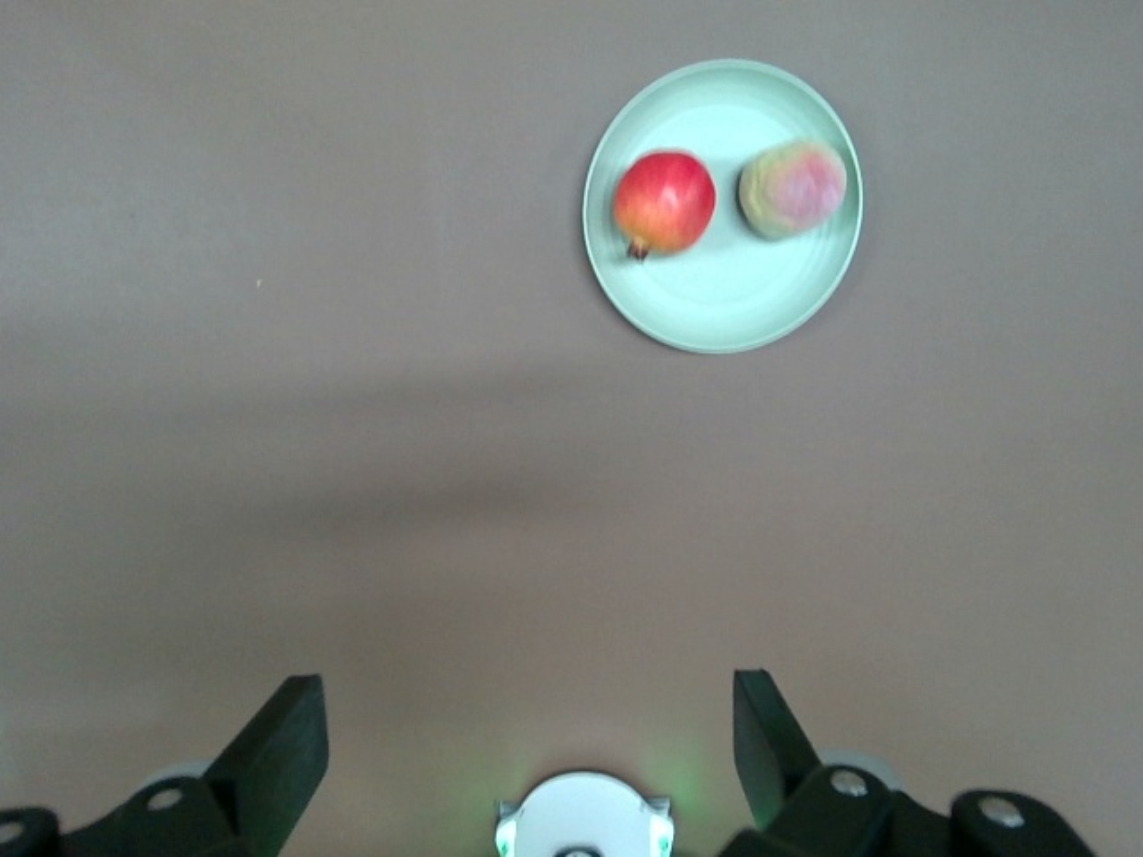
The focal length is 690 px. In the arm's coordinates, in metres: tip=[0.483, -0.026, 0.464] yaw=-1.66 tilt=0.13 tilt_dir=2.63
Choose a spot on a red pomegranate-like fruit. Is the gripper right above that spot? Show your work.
Red pomegranate-like fruit: pixel (665, 197)
Spot straight below the gripper: (587, 374)
Gap right in the image ≈ 0.059 m
Gap up in the image ≈ 0.144 m
Image right, in the arm's axes = (cos(yaw), sin(yaw)) = (cos(-1.66), sin(-1.66)) = (-0.089, -0.996)
Image up, in the arm's axes = (-sin(yaw), cos(yaw)) = (0.996, -0.089)
Move = gap right × image right + gap up × image up = 0.059 × (-0.089, -0.996) + 0.144 × (0.996, -0.089) = (0.138, -0.072) m
Goal = tip + move = (0.483, -0.026) + (0.138, -0.072) = (0.621, -0.098) m
Length of the move = √(0.138² + (-0.072)²) = 0.156 m
Lined up (within 0.02 m)? 0.156 ≥ 0.02, so no
